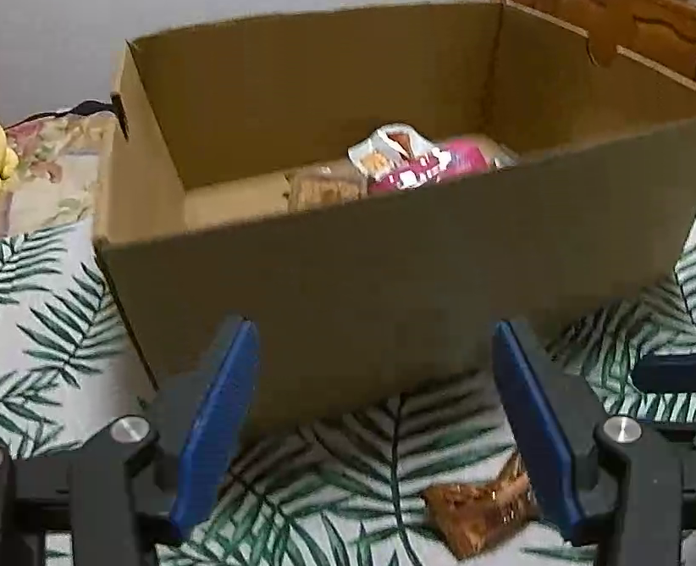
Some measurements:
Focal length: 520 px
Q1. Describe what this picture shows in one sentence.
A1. A gripper with two jaws is in front of an open brown box holding a few packets, with a shiny brown wrapper lying outside it on a leaf-patterned cloth.

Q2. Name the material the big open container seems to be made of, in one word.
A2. Cardboard

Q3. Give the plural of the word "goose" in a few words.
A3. Geese

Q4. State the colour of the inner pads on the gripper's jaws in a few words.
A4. Dark blue

Q5. Is it the case that the brown cardboard box at pixel (416,258) is closer to the camera than pixel (511,344)? (yes/no)
A5. no

